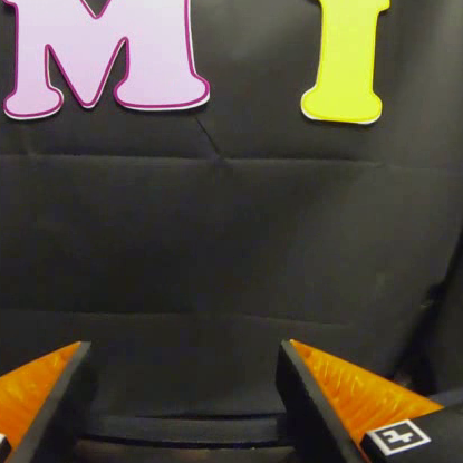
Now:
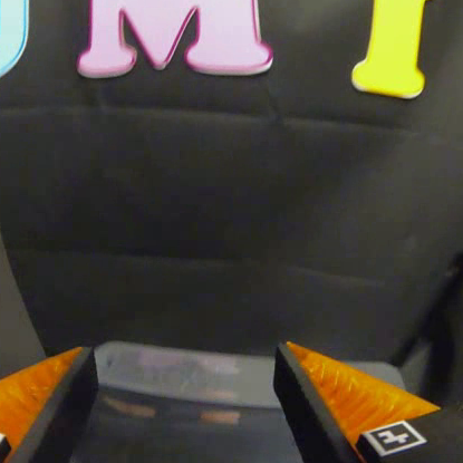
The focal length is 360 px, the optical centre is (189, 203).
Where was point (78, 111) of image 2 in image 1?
[7, 158]
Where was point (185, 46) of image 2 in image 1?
[115, 82]
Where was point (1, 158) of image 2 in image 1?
out of view
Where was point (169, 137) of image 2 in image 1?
[101, 185]
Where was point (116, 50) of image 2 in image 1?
[43, 90]
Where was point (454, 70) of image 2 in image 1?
[414, 89]
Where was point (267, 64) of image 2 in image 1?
[204, 97]
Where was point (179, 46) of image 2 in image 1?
[108, 82]
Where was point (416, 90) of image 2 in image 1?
[373, 116]
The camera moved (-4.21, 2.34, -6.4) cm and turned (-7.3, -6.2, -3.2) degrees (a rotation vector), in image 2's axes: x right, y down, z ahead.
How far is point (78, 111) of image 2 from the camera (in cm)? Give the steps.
In image 1: (7, 158)
Lens distortion: too large to triangulate
Estimated depth ≈ 66.4 cm
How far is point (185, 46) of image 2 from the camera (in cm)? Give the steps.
In image 1: (115, 82)
Lens distortion: too large to triangulate
Estimated depth ≈ 58.9 cm
